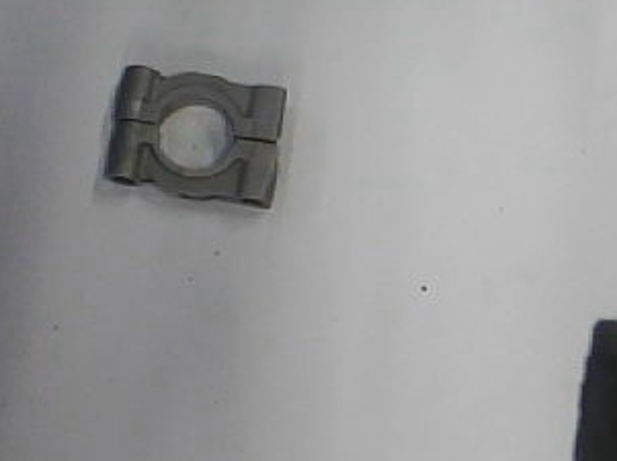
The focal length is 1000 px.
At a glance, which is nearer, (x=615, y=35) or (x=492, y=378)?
(x=492, y=378)

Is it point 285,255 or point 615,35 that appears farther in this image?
point 615,35

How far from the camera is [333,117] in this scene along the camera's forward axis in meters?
0.327

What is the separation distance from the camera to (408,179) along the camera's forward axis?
0.324m

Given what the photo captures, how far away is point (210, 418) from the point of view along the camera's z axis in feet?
0.996

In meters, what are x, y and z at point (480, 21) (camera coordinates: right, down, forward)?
(0.058, -0.071, 0.338)

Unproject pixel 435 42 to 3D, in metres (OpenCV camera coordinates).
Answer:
(0.043, -0.063, 0.336)

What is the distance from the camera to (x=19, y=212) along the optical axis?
315mm

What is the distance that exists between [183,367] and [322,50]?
113 millimetres

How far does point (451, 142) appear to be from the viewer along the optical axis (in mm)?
328

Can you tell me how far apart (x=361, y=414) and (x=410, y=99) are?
10.3cm

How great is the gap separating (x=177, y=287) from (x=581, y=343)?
4.90 inches

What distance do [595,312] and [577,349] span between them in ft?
0.043

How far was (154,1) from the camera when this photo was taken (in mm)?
334

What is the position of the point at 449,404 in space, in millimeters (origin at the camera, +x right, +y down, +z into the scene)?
(42, 52, 308)

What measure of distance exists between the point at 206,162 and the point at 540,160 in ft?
0.353

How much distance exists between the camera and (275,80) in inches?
12.97

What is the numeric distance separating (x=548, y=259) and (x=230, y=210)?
0.330ft

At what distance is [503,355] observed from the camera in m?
0.312

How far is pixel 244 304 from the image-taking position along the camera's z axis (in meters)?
0.312
